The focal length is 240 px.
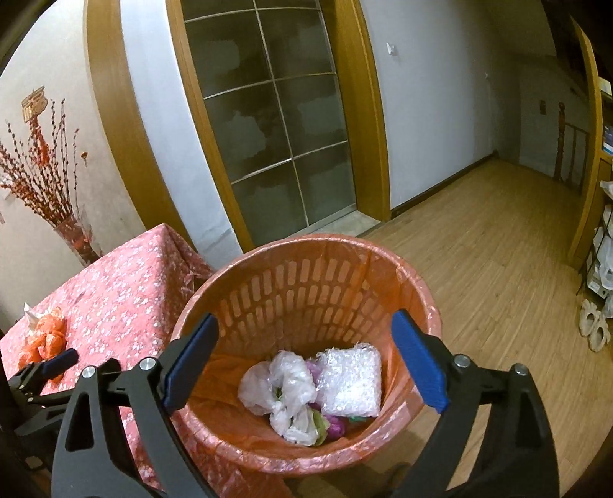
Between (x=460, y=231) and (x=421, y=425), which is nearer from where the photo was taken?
(x=421, y=425)

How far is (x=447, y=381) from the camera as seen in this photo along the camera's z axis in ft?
0.194

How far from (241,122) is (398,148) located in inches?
40.14

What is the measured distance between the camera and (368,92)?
112.0cm

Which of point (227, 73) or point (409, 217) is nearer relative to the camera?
point (227, 73)

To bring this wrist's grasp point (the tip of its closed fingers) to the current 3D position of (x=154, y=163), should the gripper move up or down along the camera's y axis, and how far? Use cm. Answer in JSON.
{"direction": "up", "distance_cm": 37.2}

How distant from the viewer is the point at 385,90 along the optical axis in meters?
1.159

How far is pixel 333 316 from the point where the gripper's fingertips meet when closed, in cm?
27.1

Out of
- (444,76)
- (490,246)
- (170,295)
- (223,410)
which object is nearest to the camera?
(223,410)

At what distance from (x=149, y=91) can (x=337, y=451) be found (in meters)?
1.087

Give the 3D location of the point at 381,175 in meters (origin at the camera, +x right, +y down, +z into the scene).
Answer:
(0.482, -0.476, 1.412)

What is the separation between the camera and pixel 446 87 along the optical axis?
1.404 meters

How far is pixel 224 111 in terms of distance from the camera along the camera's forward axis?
1.045 metres

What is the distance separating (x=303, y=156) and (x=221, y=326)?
131.6 centimetres

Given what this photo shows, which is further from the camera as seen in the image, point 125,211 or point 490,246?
point 490,246

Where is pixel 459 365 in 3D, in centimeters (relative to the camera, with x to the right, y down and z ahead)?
(5.5, 4.1, 6.4)

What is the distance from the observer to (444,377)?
0.061 metres

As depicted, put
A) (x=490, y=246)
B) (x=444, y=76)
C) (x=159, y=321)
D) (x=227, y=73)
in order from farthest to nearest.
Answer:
1. (x=444, y=76)
2. (x=490, y=246)
3. (x=227, y=73)
4. (x=159, y=321)

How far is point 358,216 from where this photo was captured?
5.807ft

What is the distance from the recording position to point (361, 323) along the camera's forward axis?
14.12 inches

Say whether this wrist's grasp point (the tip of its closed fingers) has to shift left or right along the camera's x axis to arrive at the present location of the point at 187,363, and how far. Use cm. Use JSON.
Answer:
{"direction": "left", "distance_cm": 4.7}

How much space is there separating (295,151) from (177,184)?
777mm

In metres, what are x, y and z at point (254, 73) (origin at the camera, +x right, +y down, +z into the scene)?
(-0.283, -0.963, 1.012)

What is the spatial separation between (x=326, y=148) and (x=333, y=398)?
1.480m

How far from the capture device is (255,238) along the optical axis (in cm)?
149.9

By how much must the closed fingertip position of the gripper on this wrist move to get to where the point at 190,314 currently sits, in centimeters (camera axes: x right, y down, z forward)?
(-13.9, 4.1, 12.1)

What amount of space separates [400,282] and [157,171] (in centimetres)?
93.0
